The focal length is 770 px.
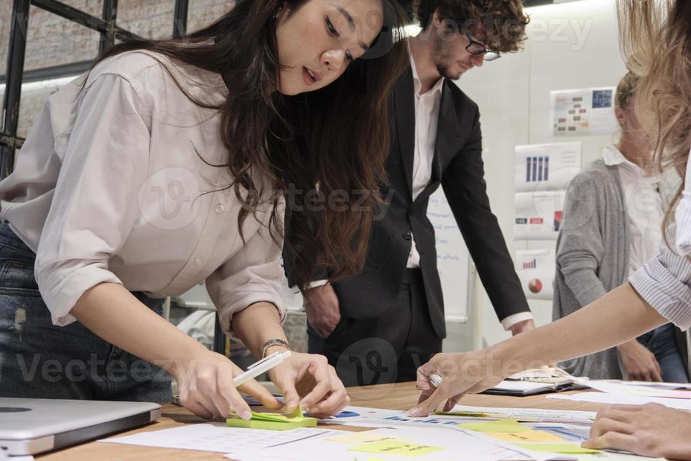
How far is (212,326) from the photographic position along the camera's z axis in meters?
3.99

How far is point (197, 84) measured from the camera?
133cm

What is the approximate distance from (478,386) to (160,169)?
0.59 meters

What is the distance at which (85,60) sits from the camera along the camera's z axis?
323 cm

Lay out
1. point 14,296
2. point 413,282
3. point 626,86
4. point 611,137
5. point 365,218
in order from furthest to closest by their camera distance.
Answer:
1. point 611,137
2. point 626,86
3. point 413,282
4. point 365,218
5. point 14,296

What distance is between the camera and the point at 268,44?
56.8 inches

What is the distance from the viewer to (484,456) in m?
0.74

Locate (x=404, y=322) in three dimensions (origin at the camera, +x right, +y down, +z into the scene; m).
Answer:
(0.17, 0.26, 2.21)

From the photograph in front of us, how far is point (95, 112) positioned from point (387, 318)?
1.20 metres

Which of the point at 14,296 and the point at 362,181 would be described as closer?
the point at 14,296

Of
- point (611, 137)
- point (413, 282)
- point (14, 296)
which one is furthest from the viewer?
point (611, 137)

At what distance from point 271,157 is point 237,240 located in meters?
0.27

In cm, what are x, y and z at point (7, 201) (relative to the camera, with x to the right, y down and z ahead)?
(-55, -5, 133)

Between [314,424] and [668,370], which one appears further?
[668,370]

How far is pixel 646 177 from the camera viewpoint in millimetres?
2759

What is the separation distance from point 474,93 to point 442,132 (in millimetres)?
2064

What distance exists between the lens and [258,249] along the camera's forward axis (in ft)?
4.82

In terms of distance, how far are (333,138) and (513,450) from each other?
101 cm

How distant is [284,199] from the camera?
1.57 metres

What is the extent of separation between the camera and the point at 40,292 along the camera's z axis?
3.90 feet

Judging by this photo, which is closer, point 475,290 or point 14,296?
point 14,296

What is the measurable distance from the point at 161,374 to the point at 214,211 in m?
0.35

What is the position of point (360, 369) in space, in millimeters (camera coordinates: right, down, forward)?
(44, 388, 2166)
